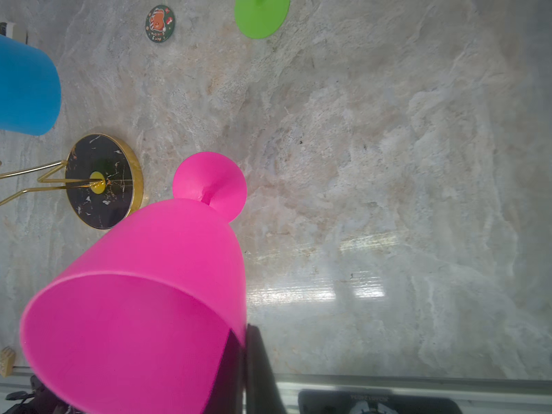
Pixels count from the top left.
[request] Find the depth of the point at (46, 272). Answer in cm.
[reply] 42.3 cm.
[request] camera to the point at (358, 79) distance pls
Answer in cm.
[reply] 30.2 cm.
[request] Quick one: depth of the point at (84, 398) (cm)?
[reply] 8.6 cm.
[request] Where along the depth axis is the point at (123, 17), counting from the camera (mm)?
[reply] 338 mm.
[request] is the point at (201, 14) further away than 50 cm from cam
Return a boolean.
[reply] False
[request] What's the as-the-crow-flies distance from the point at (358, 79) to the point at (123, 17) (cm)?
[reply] 37.0 cm.
